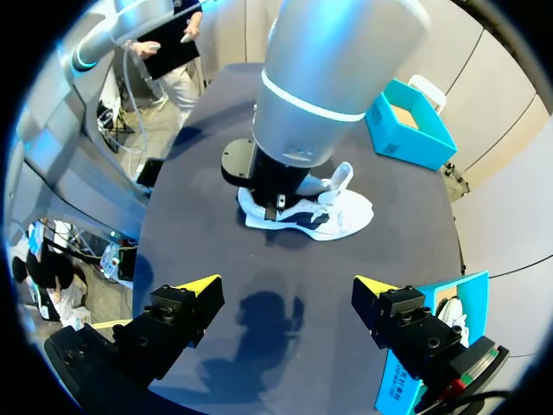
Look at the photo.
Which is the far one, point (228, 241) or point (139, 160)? Of point (228, 241) and point (139, 160), the camera is farther from point (139, 160).
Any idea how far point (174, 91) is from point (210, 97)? The vector from point (174, 91) to point (210, 97) has a length of 49.5 cm.
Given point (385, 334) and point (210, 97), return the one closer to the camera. Of point (385, 334) and point (210, 97), the shallower in depth is point (385, 334).
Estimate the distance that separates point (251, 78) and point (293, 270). Between point (251, 78) and point (293, 270), the distance is 77.2 cm.
